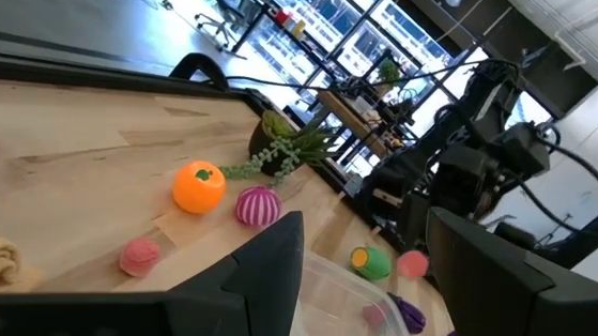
width check, the toy orange near (198, 188) vs 0.1 m: is it wider
Return a boolean.
Answer:
false
How wide should I open the fingers to get around the small pink-red bumpy toy fruit near (139, 257)? In meters, please.
Answer:
I'd say 0.024 m.
the striped ball near (258, 207) how wide
In meters, please.
Answer:
Something like 0.052 m.
